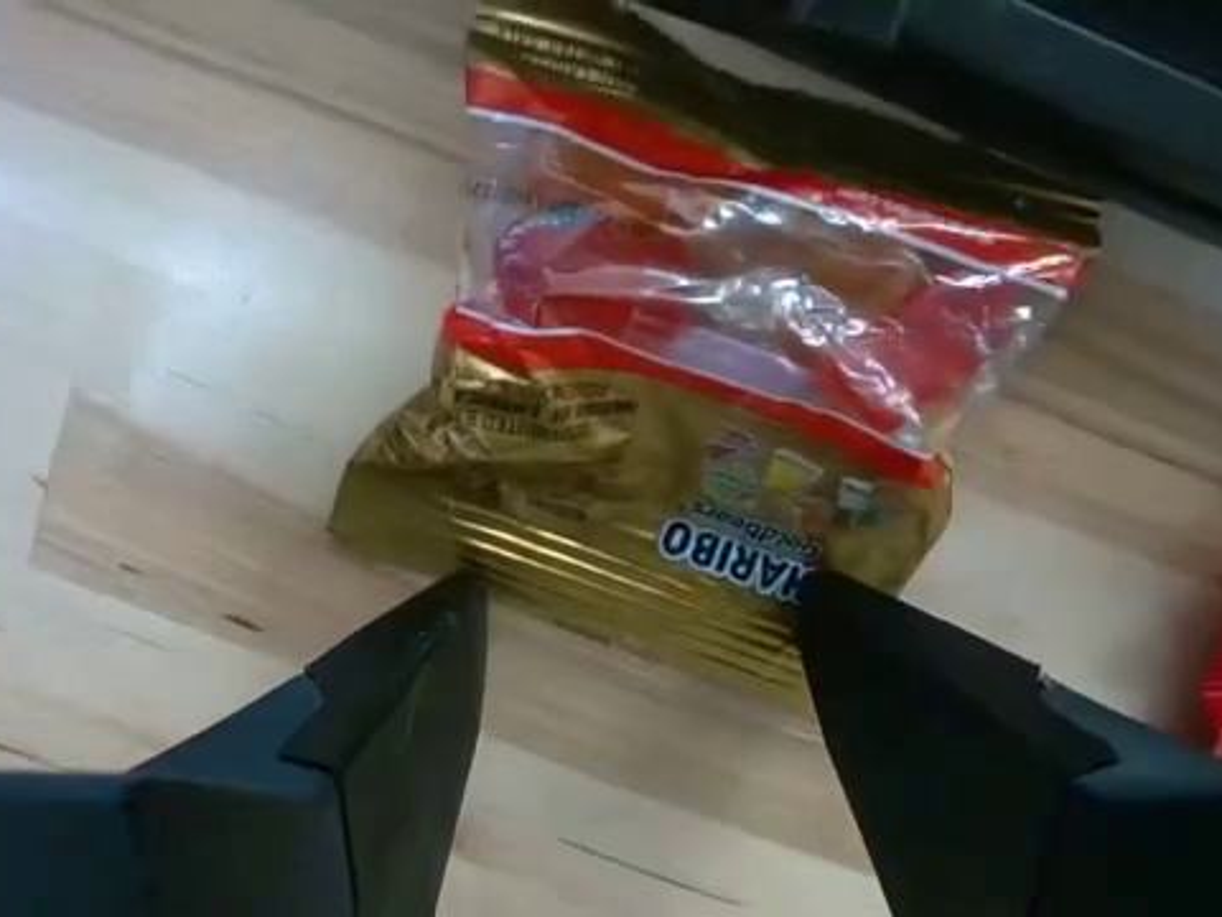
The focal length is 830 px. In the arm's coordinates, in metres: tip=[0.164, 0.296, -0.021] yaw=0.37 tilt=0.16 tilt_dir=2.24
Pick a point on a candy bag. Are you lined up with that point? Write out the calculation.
Candy bag: at (719, 357)
Spot straight below the gripper: (660, 609)
Offset right in the image ~ 0.006 m
Offset up in the image ~ 0.034 m
Image right, in the arm's axes = (cos(yaw), sin(yaw)) = (cos(0.37), sin(0.37)) = (0.932, 0.362)
Image up, in the arm's axes = (-sin(yaw), cos(yaw)) = (-0.362, 0.932)
Move = offset right * image right + offset up * image up = 0.006 * (0.932, 0.362) + 0.034 * (-0.362, 0.932) = (-0.007, 0.034) m
Target = tip + move = (0.164, 0.296) + (-0.007, 0.034) = (0.157, 0.330) m
Distance to move = sqrt((-0.007)**2 + 0.034**2) = 0.035 m
Lined up (within 0.02 m)? 0.035 >= 0.02, so no
